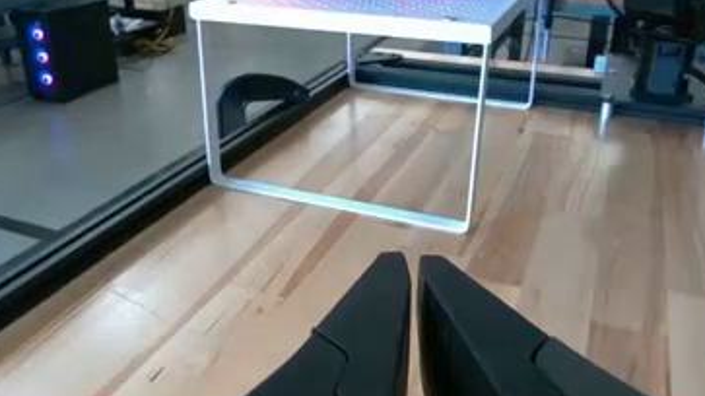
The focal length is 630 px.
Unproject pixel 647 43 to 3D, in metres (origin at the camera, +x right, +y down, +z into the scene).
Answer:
(0.308, -0.161, 0.644)

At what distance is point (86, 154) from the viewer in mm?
2516

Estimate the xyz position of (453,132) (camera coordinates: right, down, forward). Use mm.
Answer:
(102, -65, 630)

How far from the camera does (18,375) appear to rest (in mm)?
330

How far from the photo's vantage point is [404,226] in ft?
1.520

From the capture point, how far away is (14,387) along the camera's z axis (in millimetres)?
322

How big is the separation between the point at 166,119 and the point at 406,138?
7.938ft

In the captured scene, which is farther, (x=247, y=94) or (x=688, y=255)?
(x=247, y=94)

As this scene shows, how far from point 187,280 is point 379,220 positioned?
14.7 cm

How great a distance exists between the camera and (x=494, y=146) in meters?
0.597

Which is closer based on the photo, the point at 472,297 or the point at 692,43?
the point at 472,297

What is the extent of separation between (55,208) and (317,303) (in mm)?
2002

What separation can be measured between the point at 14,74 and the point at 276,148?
3.410 metres

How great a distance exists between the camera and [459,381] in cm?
7.9

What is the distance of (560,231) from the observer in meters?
0.455

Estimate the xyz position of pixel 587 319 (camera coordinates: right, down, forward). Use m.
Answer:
(0.137, 0.071, 0.366)

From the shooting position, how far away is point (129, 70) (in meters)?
3.469

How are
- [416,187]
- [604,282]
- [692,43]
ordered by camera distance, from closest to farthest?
[604,282] → [416,187] → [692,43]

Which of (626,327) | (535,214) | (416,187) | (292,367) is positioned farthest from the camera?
(416,187)

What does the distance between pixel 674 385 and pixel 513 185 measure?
23.0 cm

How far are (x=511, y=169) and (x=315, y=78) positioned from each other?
275 mm

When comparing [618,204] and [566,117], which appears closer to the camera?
[618,204]

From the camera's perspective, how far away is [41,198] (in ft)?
7.177
